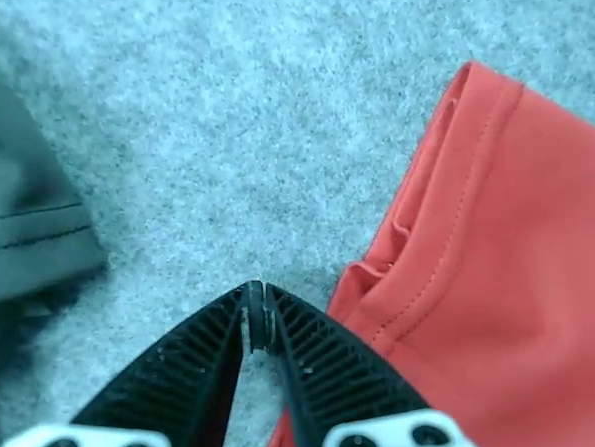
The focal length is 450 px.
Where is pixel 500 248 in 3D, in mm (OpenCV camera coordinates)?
(58, 7, 134)

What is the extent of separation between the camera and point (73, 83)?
13.3 centimetres

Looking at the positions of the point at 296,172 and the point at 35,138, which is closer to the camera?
the point at 35,138

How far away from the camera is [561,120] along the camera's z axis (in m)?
0.138

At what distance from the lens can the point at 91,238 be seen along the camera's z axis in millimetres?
121

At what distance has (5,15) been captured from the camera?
0.433ft

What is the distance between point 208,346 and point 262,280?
37 mm

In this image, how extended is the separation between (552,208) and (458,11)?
67 millimetres

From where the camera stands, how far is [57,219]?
0.112m

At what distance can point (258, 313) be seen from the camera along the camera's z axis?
121mm

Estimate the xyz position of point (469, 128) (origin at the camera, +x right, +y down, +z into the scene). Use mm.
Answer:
(50, -28, 136)

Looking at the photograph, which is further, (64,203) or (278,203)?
(278,203)

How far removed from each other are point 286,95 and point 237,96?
0.015 m

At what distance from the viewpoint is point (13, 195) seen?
10.3 centimetres

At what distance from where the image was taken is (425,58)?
0.143 metres

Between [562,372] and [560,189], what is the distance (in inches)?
2.06

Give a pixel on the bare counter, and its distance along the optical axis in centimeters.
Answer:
(222, 136), 13.6 centimeters

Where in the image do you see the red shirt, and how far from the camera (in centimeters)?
[494, 266], 13.3 centimeters
